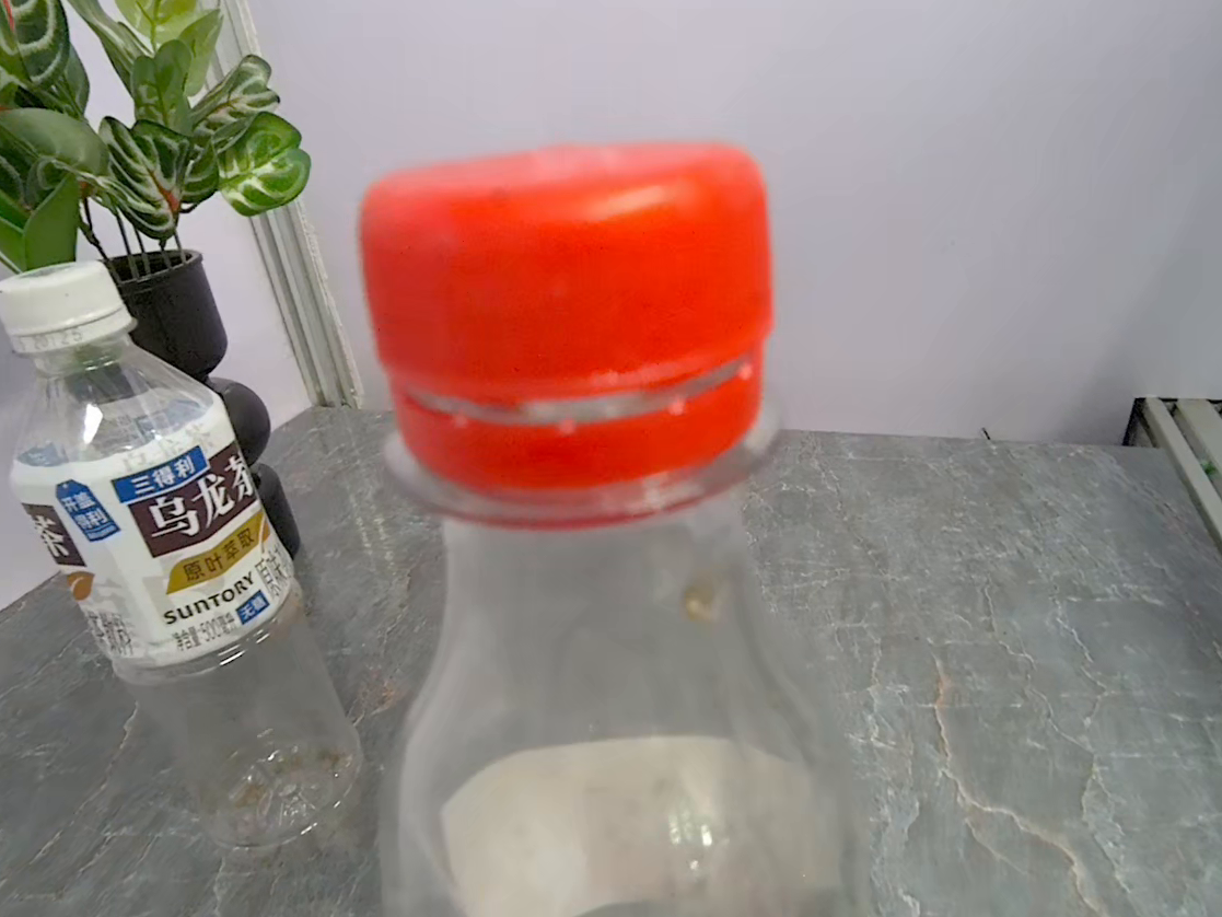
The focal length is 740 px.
The answer for where the bottle at x=129, y=473 is vertically in the image relative to the vase at x=165, y=290 is down.
With the vase at x=165, y=290 as reference, camera depth of the bottle at x=129, y=473: closer.
To bring the bottle at x=129, y=473 to the horizontal middle of the image, push it to the right.
With the camera unmoved, the horizontal direction the vase at x=165, y=290 must move in to be centred is right.
